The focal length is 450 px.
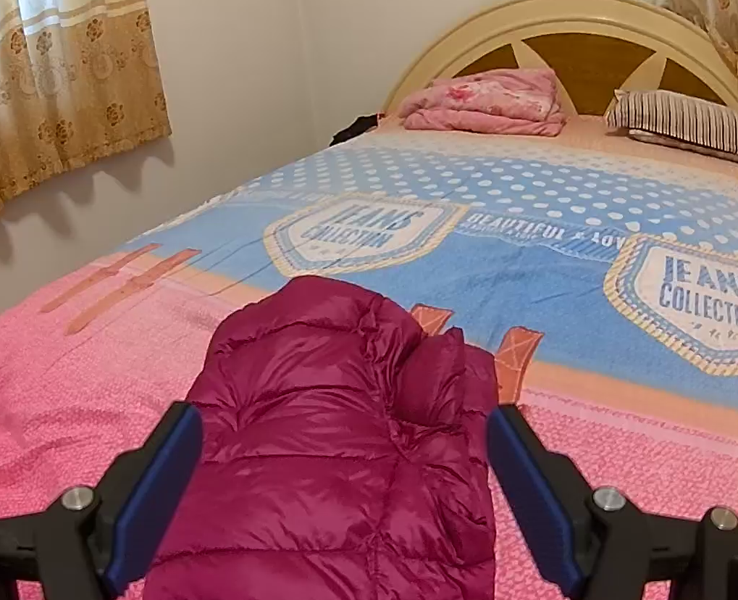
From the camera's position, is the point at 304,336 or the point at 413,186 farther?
the point at 413,186

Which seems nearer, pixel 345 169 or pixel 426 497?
pixel 426 497

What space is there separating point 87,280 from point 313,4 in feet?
6.743

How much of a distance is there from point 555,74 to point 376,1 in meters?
0.947

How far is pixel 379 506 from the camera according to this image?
230 millimetres

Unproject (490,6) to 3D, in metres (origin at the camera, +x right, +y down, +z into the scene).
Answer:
(0.542, -1.244, 1.545)

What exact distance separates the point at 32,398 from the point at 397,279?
1.675ft

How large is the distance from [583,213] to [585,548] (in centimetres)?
79.7

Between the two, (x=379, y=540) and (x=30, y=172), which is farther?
(x=30, y=172)

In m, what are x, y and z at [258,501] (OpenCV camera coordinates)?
(-0.061, 0.115, 0.228)

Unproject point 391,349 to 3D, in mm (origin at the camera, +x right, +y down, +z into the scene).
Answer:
(18, 40, 355)

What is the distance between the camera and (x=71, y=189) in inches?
52.51

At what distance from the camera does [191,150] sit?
1767 mm

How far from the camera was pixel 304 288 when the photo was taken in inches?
15.70

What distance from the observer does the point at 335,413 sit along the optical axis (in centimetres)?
29.4

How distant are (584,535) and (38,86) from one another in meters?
1.659

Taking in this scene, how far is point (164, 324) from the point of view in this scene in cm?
54.8

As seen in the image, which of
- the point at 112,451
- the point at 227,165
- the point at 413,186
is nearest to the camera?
the point at 112,451

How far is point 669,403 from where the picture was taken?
35.6 cm

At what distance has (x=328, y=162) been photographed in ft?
3.947

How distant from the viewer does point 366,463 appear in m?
0.259

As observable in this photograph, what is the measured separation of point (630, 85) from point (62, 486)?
2.015 m

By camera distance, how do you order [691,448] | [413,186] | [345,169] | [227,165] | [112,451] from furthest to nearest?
[227,165] > [345,169] > [413,186] > [112,451] > [691,448]
